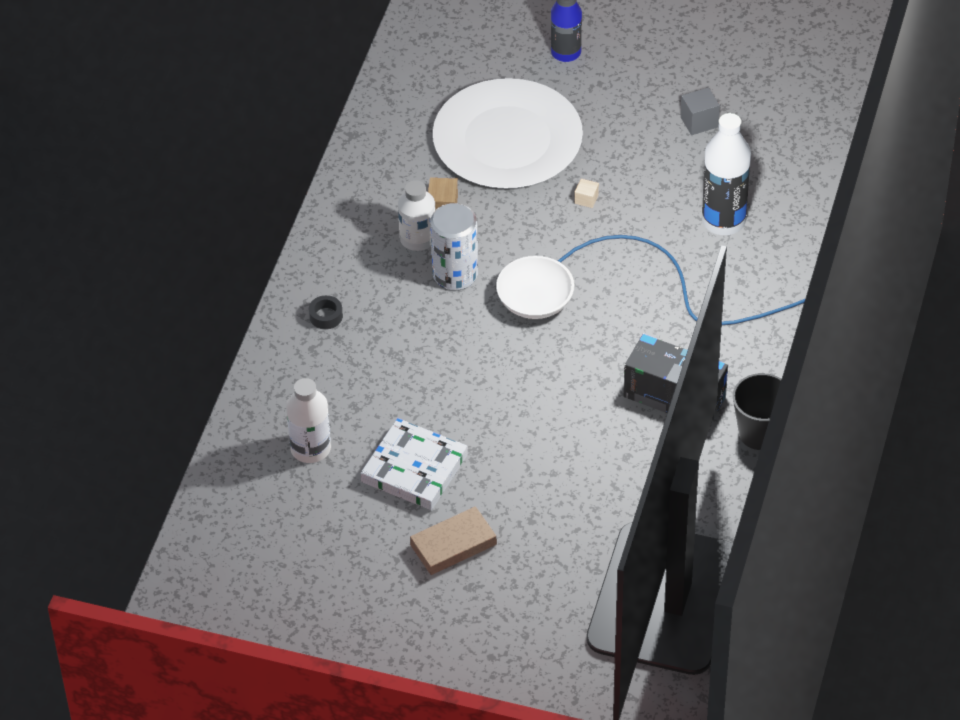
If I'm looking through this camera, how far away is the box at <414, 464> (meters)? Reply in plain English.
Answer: Depth: 4.41m.
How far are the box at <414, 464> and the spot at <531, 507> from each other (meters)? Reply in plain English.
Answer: Roughly 0.17m.
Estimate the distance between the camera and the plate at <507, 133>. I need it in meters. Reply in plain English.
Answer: Close to 4.83m.
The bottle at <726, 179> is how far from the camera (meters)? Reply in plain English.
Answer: Somewhere near 4.60m.
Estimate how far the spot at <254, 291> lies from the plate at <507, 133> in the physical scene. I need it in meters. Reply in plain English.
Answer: Around 1.15m, point to point.
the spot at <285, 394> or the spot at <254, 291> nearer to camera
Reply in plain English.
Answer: The spot at <285, 394>, it seems.
